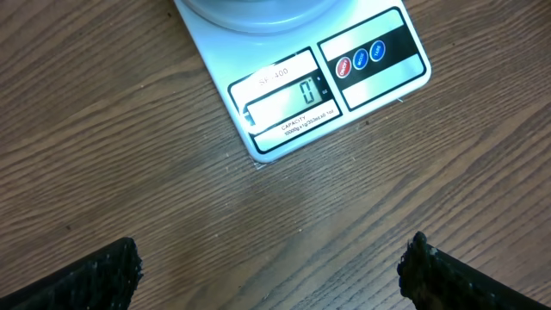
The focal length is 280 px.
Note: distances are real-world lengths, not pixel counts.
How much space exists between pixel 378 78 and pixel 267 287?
6.94 inches

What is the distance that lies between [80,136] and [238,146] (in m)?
0.124

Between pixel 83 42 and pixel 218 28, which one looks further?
pixel 83 42

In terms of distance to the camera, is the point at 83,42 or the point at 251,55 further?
the point at 83,42

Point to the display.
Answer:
(292,96)

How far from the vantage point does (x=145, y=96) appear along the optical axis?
0.220m

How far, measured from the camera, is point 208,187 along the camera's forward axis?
0.214 metres

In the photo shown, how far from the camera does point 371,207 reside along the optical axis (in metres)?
0.215

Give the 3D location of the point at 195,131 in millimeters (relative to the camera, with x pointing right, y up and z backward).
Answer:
(-63, 19, -218)

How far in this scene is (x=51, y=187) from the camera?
21.3 centimetres

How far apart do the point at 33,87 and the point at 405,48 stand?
11.42 inches

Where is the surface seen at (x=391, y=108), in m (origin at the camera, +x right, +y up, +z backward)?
(0.092, 0.037, -0.222)

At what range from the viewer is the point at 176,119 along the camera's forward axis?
218mm

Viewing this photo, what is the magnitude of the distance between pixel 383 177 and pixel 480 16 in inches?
6.24

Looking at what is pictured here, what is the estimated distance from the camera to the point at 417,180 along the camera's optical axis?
0.218m

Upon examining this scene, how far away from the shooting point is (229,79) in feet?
0.658

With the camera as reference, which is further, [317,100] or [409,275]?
[317,100]

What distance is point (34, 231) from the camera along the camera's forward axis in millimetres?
210
